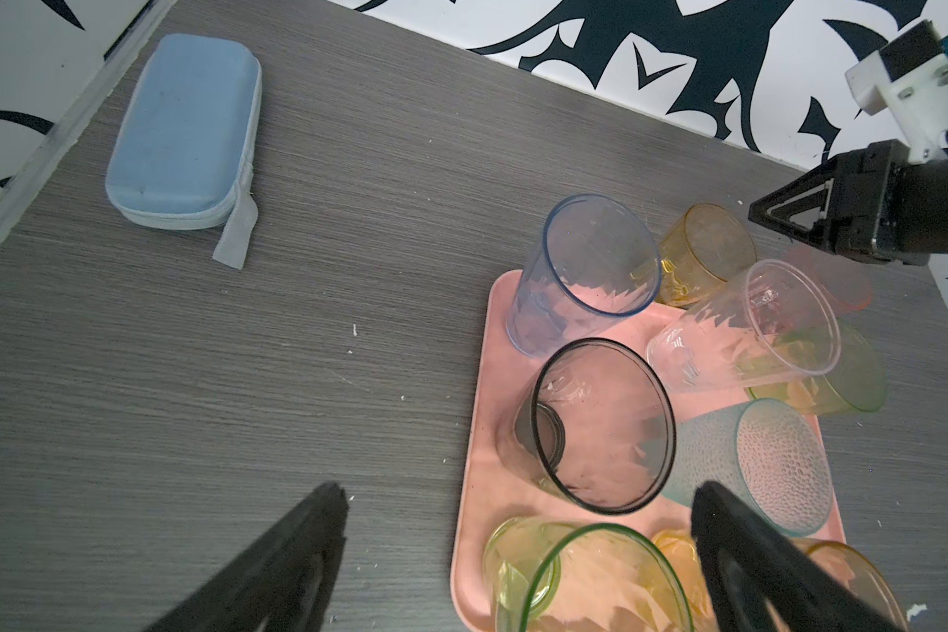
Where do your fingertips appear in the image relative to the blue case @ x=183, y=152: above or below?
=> In the image, the fingertips are below the blue case @ x=183, y=152.
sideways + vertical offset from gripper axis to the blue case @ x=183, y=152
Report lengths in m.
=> The in-plane displacement from the gripper axis to the blue case @ x=183, y=152 amounts to 0.254 m to the left and 0.055 m up.
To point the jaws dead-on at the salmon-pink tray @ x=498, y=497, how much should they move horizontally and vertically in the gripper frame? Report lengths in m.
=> The in-plane displacement from the gripper axis to the salmon-pink tray @ x=498, y=497 amounts to 0.013 m to the left and 0.176 m down.
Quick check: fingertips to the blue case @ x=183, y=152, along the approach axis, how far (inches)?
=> 9.4 in in the pointing direction.
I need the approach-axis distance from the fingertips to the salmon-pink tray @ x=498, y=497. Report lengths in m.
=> That'd be 0.131 m.
